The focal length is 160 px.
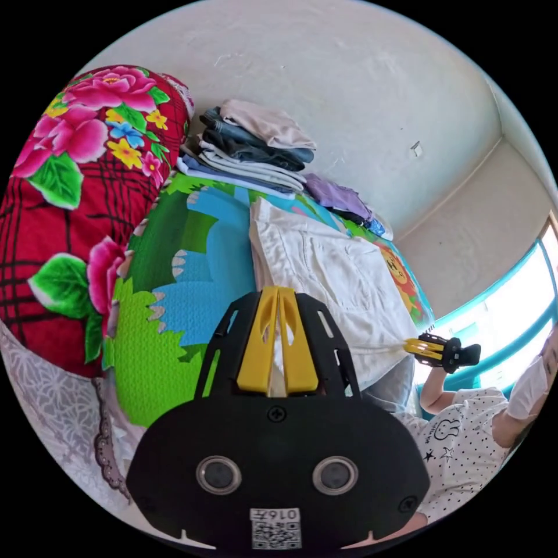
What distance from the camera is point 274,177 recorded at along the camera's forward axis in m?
0.544

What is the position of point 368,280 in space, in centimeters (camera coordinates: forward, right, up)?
(56.9, 33.1, 1.7)

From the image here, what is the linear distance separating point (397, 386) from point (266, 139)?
128.9 centimetres

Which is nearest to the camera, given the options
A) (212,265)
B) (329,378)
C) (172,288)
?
(329,378)

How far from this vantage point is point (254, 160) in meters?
0.466

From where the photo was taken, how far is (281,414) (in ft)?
0.155

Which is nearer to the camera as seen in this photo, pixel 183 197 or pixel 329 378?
pixel 329 378

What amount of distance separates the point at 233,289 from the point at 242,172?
17.64 inches

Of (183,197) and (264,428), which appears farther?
(183,197)

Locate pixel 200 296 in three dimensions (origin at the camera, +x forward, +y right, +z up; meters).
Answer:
(0.259, -0.138, -0.020)

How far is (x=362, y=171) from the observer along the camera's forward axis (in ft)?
3.489

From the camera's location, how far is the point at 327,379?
6.2cm

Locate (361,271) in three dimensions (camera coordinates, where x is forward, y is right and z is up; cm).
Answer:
(57.0, 30.1, 5.0)

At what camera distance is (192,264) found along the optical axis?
280mm

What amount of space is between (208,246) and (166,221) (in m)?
0.116

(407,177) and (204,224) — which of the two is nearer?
(204,224)

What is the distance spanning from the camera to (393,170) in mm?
1043

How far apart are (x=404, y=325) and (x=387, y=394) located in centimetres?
44.1

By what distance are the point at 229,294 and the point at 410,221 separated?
2.562 meters

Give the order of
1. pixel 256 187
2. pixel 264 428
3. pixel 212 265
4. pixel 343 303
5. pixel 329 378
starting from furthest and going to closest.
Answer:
pixel 256 187
pixel 343 303
pixel 212 265
pixel 329 378
pixel 264 428

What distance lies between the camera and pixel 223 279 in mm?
303

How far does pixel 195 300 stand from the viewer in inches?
9.83

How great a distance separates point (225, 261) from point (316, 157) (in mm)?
1095
